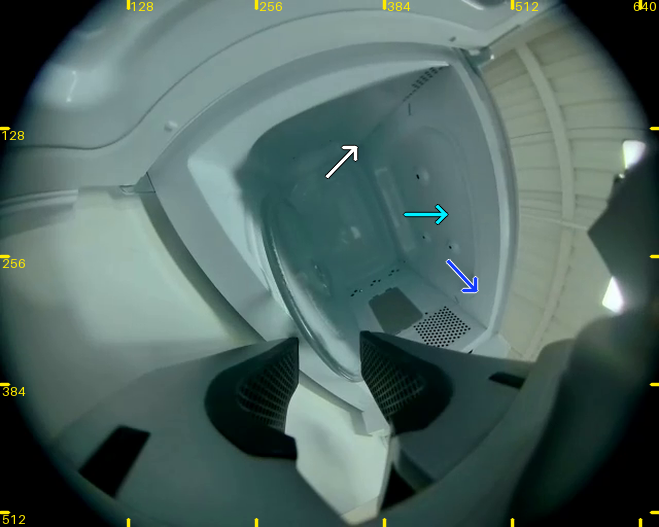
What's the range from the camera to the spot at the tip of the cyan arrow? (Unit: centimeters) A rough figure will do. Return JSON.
{"value_cm": 18}
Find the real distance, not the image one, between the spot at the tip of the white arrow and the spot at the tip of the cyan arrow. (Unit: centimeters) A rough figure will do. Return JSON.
{"value_cm": 20}
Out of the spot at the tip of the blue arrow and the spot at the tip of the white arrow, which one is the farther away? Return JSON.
{"value": "spot at the tip of the white arrow"}
